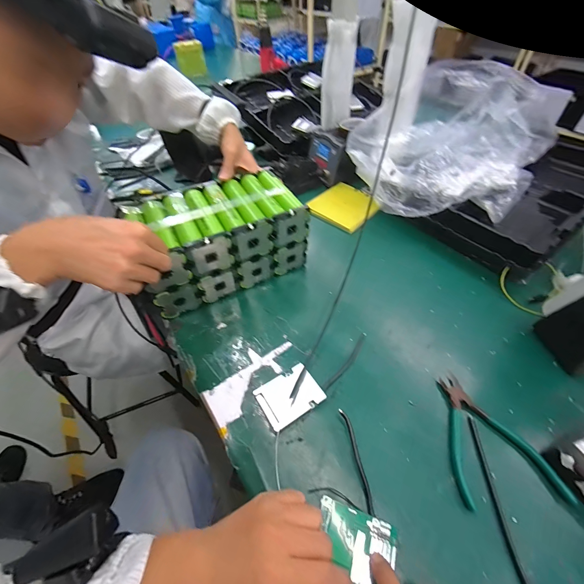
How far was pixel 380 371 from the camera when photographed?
414mm

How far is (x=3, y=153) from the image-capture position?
431 millimetres

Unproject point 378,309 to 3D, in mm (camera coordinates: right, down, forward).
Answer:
(150, 31, 498)

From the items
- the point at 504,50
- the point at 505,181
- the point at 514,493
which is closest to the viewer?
the point at 514,493

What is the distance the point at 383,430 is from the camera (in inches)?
14.20

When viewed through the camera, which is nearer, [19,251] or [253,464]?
[19,251]

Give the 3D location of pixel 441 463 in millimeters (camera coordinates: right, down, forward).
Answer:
(176, 202, 336)

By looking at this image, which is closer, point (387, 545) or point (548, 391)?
point (387, 545)

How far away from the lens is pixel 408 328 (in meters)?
0.468

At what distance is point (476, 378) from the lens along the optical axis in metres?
0.403

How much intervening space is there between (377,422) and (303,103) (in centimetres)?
89.2

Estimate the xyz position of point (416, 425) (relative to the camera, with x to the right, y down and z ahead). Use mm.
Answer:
(159, 171, 365)

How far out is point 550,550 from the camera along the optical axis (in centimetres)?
28.8

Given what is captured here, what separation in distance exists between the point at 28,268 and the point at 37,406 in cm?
103.1

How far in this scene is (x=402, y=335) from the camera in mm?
461

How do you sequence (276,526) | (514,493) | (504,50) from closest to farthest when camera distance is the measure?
(276,526)
(514,493)
(504,50)

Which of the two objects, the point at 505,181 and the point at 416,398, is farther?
the point at 505,181

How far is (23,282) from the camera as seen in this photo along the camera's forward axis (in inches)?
10.57

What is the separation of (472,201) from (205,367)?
57.7cm

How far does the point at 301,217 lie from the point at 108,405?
1.093 metres

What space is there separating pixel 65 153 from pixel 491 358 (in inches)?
31.38

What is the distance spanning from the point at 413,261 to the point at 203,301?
0.400 m

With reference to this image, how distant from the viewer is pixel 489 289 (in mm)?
496
